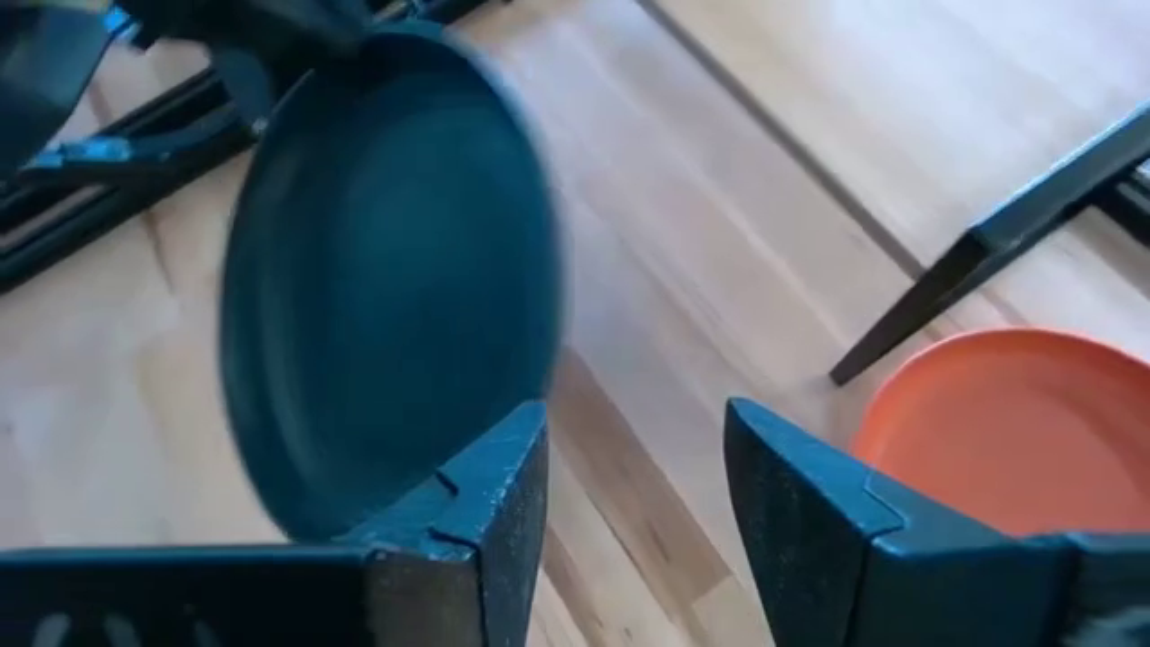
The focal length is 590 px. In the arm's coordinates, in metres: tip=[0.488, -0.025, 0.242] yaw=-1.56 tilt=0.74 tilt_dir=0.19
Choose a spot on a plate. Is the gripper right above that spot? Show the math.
Plate: pixel (389, 270)
Where the gripper would land: (672, 505)
Offset right in the picture ≈ -0.102 m
Offset up in the picture ≈ 0.078 m
Picture right, in the arm's axes = (cos(yaw), sin(yaw)) = (cos(-1.56), sin(-1.56)) = (0.011, -1.000)
Picture up, in the arm's axes = (-sin(yaw), cos(yaw)) = (1.000, 0.011)
Move = offset right × picture right + offset up × picture up = -0.102 × (0.011, -1.000) + 0.078 × (1.000, 0.011) = (0.077, 0.103) m
Goal = tip + move = (0.488, -0.025) + (0.077, 0.103) = (0.565, 0.078) m
Distance to move = √(0.077² + 0.103²) = 0.129 m
Lined up (within 0.02 m)? 0.129 ≥ 0.02, so no
